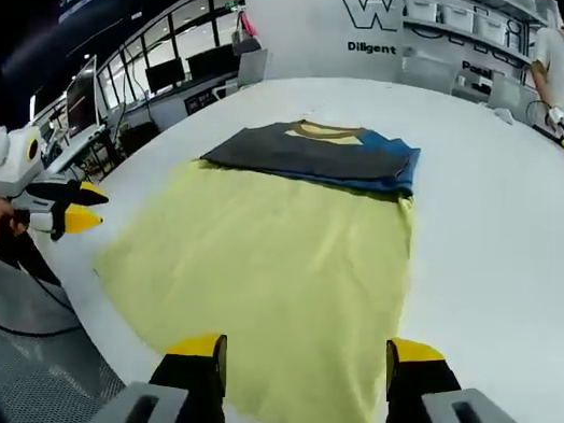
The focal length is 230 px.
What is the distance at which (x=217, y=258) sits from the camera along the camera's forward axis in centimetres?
20.8

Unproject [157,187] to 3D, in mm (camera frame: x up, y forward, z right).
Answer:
(45, 348, -213)

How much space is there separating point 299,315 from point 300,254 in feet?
0.190

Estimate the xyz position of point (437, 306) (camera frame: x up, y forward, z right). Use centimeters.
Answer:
(-7.2, 13.6, 12.1)

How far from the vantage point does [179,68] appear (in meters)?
2.381

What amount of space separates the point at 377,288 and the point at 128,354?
228mm

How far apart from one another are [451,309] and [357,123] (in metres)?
0.388

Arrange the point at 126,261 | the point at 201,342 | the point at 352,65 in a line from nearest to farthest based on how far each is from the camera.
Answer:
the point at 201,342
the point at 126,261
the point at 352,65

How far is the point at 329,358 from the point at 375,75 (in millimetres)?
2751

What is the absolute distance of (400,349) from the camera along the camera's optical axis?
7.9 centimetres

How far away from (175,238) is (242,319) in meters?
0.134

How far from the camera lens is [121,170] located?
48.3 centimetres

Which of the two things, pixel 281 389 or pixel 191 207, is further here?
pixel 191 207

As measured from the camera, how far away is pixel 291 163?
308 millimetres

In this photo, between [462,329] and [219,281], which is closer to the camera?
[462,329]

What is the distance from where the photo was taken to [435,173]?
264 mm

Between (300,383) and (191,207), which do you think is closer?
(300,383)

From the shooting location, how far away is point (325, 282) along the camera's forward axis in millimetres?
172

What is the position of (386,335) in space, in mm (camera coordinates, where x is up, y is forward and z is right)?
(-85, 129, 72)

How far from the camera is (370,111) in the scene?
18.85 inches

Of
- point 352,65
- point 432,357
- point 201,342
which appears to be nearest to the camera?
point 432,357

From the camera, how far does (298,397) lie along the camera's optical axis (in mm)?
108

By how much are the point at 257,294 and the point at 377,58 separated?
2.720 meters
